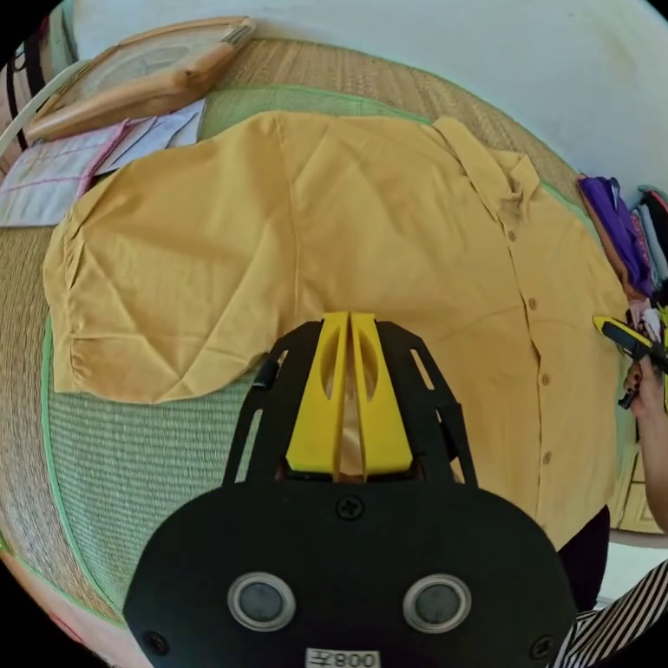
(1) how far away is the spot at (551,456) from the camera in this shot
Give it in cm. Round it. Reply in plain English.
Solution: From the lens, the spot at (551,456) is about 26 cm away.
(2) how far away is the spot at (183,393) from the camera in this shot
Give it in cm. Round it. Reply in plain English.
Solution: From the lens, the spot at (183,393) is about 18 cm away.
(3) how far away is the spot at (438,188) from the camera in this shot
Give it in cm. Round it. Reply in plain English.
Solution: From the lens, the spot at (438,188) is about 29 cm away.
